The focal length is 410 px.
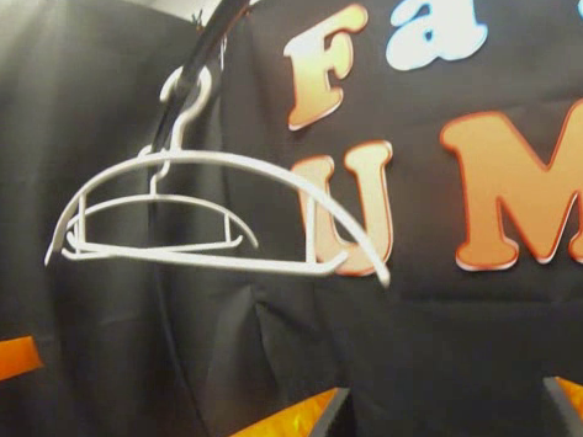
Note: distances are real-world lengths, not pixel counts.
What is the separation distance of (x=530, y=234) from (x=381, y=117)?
41.1cm

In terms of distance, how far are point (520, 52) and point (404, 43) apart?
0.862ft

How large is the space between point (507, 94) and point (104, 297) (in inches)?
40.92

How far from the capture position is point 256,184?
107.8 centimetres

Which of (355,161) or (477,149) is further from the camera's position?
(355,161)

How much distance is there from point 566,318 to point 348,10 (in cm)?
93.2

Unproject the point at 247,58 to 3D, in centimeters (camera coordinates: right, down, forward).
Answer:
(-17.9, -56.6, 117.2)

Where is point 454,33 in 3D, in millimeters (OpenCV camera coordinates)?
(289, -423, 652)

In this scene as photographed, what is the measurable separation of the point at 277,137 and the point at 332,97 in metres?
0.211

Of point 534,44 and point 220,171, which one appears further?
point 220,171

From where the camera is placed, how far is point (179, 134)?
33.6 cm

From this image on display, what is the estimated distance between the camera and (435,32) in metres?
0.685

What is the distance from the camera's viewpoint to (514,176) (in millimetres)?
574

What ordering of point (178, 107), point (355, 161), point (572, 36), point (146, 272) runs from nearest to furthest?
point (178, 107), point (572, 36), point (355, 161), point (146, 272)

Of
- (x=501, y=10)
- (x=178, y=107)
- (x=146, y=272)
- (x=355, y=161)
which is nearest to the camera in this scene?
(x=178, y=107)

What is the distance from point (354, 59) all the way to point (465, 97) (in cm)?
31.7

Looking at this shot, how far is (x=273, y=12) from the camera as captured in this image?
109.9cm

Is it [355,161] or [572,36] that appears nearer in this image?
[572,36]

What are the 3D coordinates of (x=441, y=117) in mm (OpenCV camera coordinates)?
(272, -220, 677)

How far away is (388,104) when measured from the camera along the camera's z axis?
2.524ft

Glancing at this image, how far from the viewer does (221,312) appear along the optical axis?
1068mm

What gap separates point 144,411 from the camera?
2.931ft

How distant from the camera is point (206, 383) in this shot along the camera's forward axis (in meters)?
0.981
